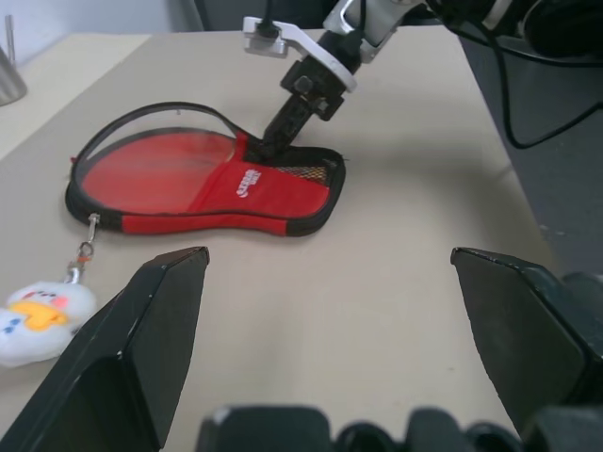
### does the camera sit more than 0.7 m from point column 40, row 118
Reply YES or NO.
NO

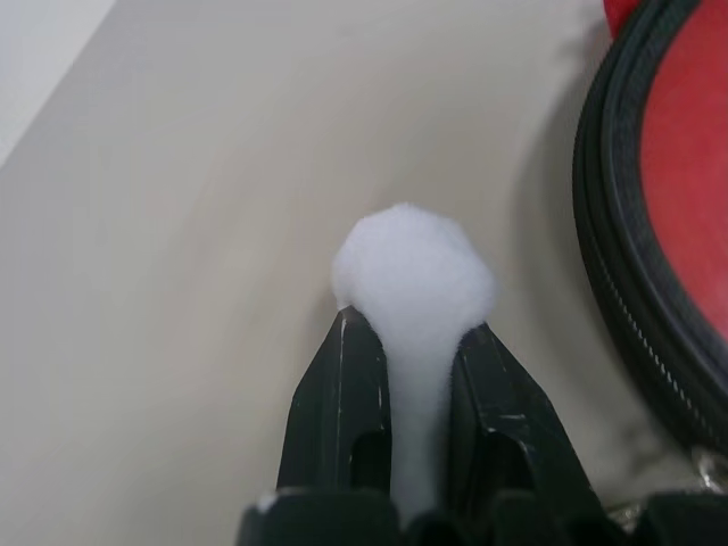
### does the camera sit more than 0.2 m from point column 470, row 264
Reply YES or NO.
NO

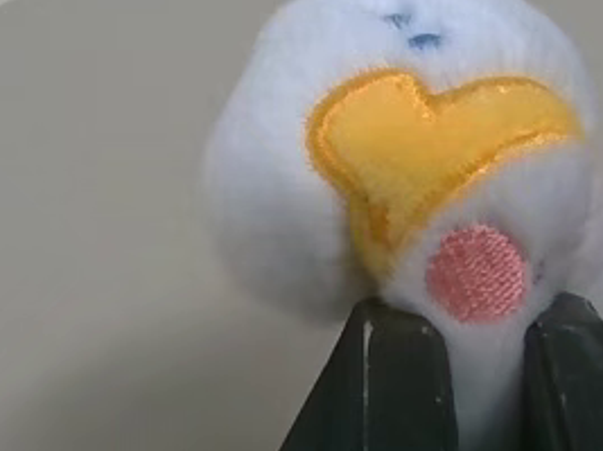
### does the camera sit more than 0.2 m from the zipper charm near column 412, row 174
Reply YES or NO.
NO

